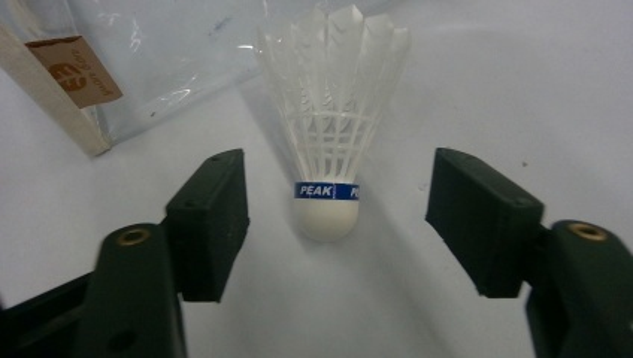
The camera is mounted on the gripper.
**Question:** Find the depth of the white feather shuttlecock located at (333, 140). Use centimetres.
**Answer:** ~10 centimetres

**Question:** What's the depth to pixel (227, 290), in centimetres?
**Answer:** ~13 centimetres

**Question:** Is pixel (224, 282) less than 4 centimetres out from the lens? (Y/N)
**Answer:** N

**Question:** Would you say pixel (499, 69) lies more than 22 centimetres from where the camera is? (Y/N)
**Answer:** N

